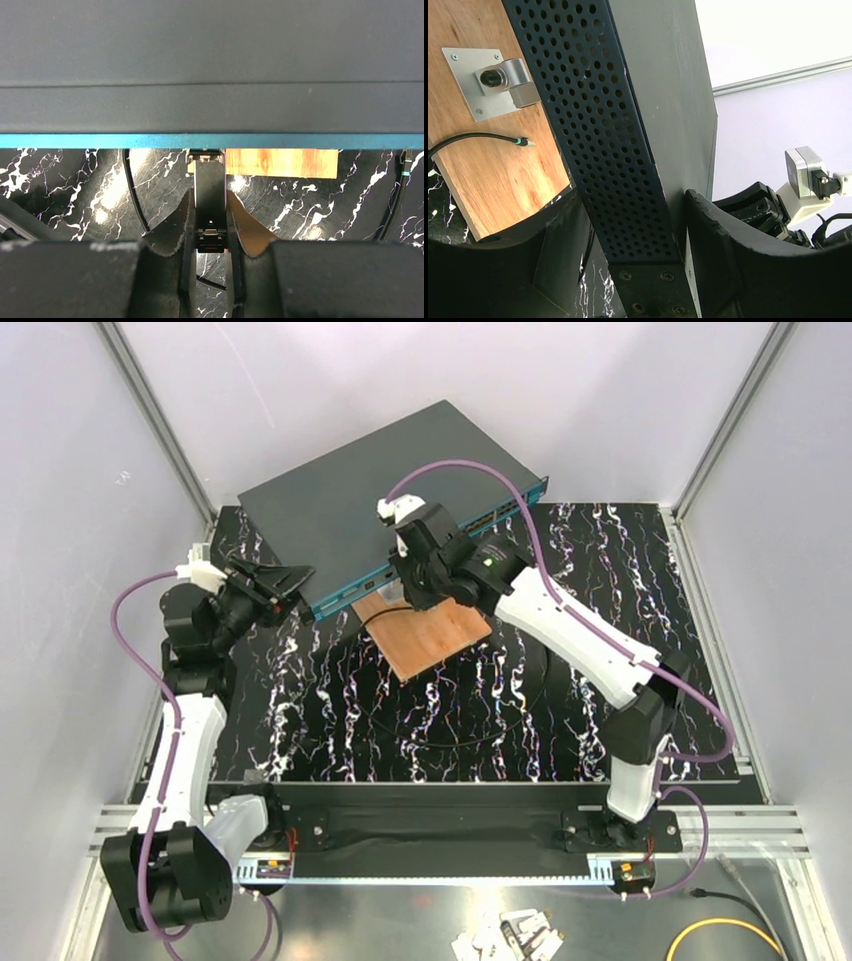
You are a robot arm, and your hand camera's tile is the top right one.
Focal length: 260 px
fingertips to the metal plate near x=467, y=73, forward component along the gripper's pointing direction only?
24 cm

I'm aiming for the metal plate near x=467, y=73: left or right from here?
Left

